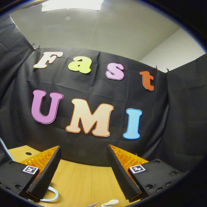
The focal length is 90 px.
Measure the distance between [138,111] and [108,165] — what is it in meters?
0.64

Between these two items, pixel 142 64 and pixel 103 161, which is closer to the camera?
pixel 103 161

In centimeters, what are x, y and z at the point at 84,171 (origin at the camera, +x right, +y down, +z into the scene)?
(-11.6, 61.1, 52.9)

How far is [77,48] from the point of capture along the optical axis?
3.055 ft

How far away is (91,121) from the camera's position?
717 mm

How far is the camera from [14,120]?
21.72 inches

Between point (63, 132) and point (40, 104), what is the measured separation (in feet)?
1.10

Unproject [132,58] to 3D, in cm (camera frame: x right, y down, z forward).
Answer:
(90.9, -146.4, 229.2)

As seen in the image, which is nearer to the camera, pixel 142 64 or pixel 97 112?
pixel 97 112

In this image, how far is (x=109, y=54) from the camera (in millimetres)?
987

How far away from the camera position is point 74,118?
2.263ft

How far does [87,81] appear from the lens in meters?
0.81

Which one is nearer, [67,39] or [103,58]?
[103,58]

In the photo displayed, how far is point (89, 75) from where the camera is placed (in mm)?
836

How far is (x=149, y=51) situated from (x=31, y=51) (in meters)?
2.56

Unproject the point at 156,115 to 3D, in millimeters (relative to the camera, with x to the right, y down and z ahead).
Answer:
(568, 137, 850)

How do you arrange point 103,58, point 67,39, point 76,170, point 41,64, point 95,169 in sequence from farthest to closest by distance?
point 67,39 > point 103,58 > point 41,64 > point 95,169 > point 76,170

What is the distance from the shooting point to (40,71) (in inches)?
28.50

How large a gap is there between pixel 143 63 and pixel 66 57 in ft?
3.13

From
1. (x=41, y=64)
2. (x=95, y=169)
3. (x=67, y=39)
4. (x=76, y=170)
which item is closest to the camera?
(x=76, y=170)

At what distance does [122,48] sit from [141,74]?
1.62 metres

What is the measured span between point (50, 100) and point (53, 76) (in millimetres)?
271

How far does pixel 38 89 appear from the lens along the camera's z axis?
0.66 m
